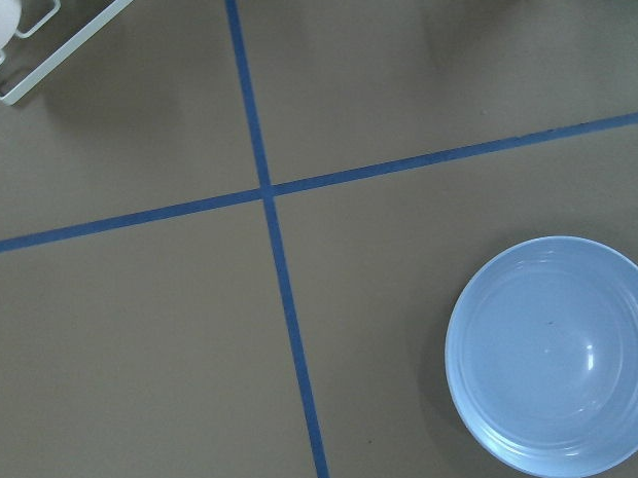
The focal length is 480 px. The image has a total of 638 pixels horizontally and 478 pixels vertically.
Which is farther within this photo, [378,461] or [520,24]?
[520,24]

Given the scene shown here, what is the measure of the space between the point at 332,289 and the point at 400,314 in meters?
0.054

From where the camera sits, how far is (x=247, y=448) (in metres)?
0.340

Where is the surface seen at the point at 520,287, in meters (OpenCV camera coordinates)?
(0.152, 0.037, 0.362)

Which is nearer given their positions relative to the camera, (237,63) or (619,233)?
(237,63)

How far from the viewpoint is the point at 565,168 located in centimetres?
37.5

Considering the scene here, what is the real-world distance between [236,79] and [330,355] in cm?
21.3

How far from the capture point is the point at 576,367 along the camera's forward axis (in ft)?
1.207

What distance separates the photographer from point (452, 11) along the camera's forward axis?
14.71 inches

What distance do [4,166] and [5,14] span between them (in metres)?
0.102

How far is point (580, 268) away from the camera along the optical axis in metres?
0.365

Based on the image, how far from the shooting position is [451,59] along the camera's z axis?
0.370 m

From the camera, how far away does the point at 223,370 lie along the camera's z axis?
340 millimetres

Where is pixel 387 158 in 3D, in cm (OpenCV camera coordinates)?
(5.1, -6.0, 36.0)

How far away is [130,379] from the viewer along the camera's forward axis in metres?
0.336

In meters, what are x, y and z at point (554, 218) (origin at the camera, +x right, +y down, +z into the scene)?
(0.183, -0.016, 0.373)

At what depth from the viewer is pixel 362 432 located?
13.70 inches

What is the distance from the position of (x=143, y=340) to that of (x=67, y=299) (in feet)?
0.196

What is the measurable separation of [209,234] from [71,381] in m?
0.140

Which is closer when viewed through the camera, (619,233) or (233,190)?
(233,190)

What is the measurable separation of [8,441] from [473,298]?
346mm
